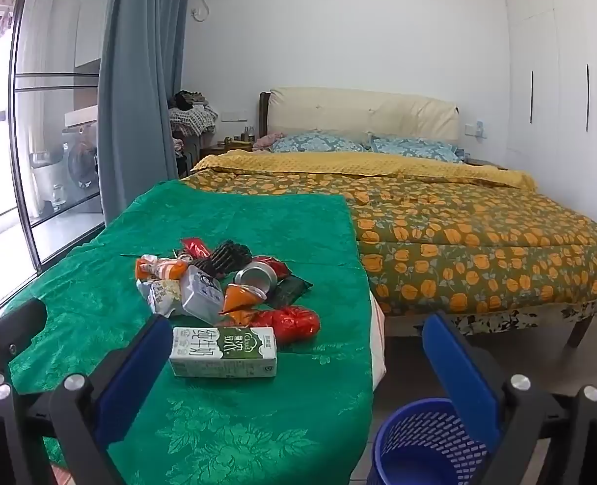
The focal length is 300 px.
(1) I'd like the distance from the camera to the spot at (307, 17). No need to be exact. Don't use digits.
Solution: Two hundred twelve centimetres.
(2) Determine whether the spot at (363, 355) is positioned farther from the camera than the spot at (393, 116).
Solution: No.
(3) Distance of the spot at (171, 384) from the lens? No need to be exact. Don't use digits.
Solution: Twenty-nine centimetres.
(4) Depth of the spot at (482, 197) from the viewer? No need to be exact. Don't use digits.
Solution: One hundred six centimetres.
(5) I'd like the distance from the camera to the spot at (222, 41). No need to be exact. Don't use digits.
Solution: Two hundred twenty-seven centimetres.
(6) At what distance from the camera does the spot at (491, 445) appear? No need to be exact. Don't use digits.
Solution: Six centimetres.
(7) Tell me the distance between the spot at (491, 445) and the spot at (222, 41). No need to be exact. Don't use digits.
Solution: Three hundred two centimetres.
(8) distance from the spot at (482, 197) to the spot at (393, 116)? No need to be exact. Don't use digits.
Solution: One hundred forty-six centimetres.
